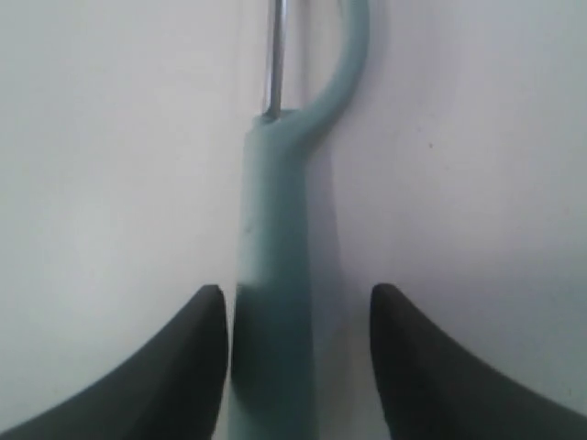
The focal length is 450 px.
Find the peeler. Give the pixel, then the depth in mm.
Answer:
(276, 229), 121 mm

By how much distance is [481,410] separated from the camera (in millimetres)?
63

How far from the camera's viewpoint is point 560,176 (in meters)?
0.128

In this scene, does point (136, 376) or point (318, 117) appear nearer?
point (136, 376)

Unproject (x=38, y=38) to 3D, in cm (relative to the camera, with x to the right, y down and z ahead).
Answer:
(-8.1, -5.2, 14.6)

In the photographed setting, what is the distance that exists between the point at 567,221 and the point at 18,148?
166mm

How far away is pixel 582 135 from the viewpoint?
12.8 cm

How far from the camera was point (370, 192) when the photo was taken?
0.133 metres

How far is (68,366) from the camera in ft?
0.458

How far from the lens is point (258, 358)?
4.52 inches

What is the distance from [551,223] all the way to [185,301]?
0.108 m

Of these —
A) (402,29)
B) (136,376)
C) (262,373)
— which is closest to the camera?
(136,376)

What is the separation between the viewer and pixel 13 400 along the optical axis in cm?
14.1

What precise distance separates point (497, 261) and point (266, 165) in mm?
70

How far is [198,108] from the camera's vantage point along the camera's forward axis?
140mm

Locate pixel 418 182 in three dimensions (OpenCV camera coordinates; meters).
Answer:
(0.037, -0.005, 0.132)

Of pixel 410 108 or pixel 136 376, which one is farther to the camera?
pixel 410 108

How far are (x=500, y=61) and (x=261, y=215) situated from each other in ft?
0.267
